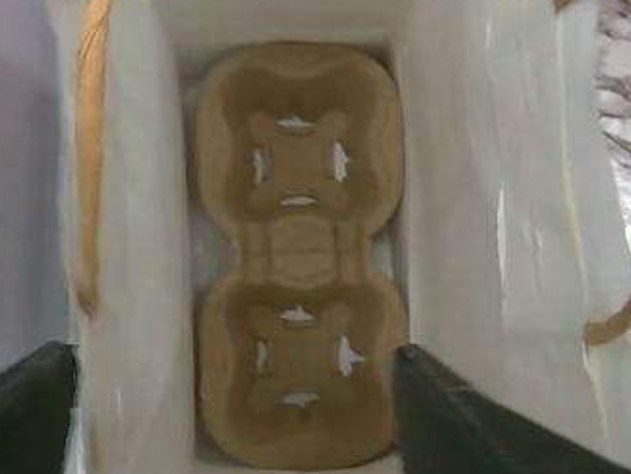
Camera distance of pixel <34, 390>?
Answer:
Approximately 11.6 cm.
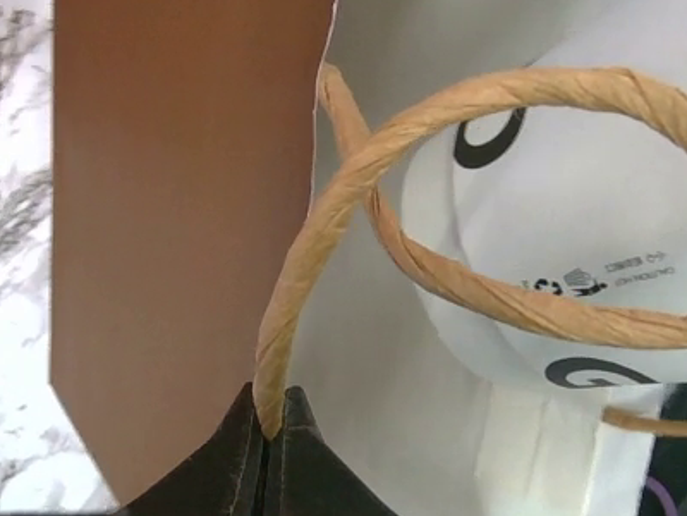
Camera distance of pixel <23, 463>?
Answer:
Approximately 41.5 cm.
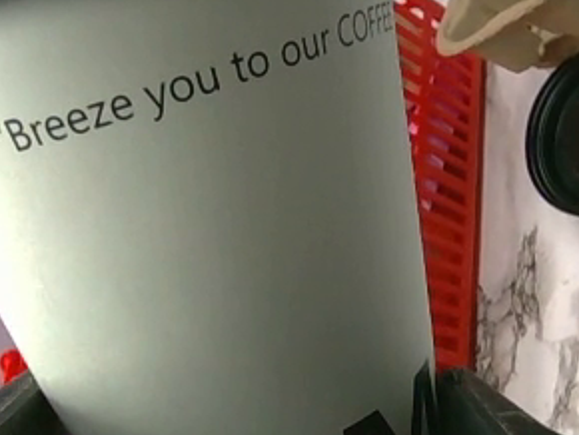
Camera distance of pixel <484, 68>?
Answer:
Approximately 58.2 cm.
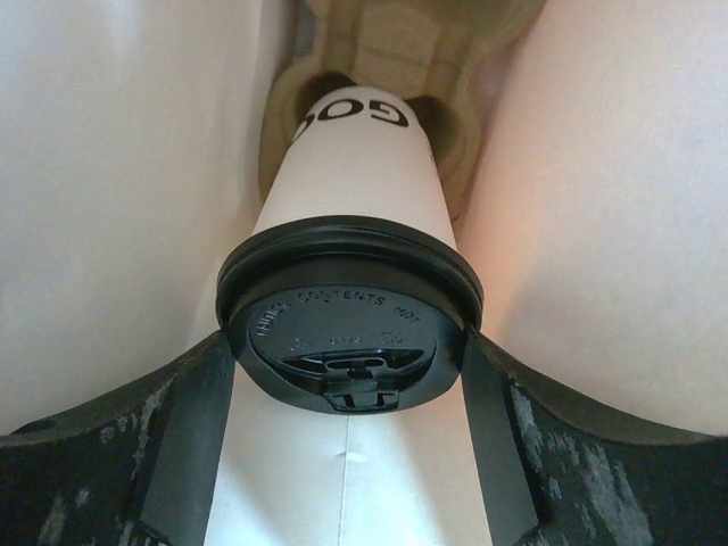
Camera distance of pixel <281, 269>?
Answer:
Approximately 12.3 cm.
